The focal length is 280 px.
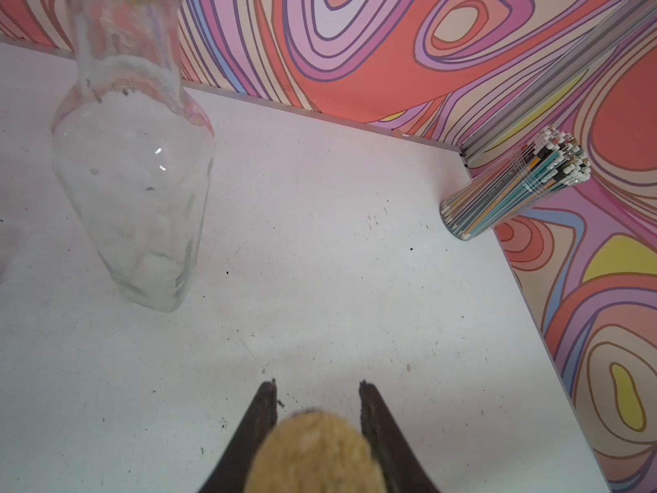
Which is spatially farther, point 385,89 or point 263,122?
point 385,89

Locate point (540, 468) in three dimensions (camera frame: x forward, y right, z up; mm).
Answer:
(392, 284, -280)

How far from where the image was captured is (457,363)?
0.397 meters

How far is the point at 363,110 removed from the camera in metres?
0.530

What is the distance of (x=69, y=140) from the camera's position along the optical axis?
9.1 centimetres

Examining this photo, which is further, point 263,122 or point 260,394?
point 263,122

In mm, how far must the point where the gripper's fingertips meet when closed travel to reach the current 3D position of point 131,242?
122

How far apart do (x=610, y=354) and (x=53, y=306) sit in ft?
2.510

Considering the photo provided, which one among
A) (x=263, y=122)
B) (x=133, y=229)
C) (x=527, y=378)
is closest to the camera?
(x=133, y=229)

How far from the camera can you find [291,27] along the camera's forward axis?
0.375 metres

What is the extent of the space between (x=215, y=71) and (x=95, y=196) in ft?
1.216

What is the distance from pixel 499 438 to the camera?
0.380 metres

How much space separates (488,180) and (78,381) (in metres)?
0.546

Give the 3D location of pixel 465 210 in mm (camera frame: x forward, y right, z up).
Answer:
(482, 232, 57)

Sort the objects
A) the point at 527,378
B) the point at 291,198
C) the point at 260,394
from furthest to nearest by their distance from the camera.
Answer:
the point at 527,378, the point at 291,198, the point at 260,394

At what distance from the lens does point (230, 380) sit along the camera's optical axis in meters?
0.257

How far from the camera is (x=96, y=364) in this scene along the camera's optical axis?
0.709ft

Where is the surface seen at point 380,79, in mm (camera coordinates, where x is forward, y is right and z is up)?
(481, 90, 271)

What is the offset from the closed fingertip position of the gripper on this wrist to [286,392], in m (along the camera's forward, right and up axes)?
(0.181, -0.038, -0.088)

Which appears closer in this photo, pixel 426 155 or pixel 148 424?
pixel 148 424

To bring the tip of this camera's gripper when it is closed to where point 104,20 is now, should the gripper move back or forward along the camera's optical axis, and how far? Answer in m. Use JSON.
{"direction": "back", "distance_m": 0.027}

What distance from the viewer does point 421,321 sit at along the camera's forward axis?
15.64 inches

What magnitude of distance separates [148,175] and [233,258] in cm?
20.6

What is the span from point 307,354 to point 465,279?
313 mm

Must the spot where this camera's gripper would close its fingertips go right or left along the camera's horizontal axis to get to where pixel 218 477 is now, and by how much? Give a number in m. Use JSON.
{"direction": "left", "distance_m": 0.018}

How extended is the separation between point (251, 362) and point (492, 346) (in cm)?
37.2

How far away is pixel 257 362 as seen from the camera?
0.900 feet
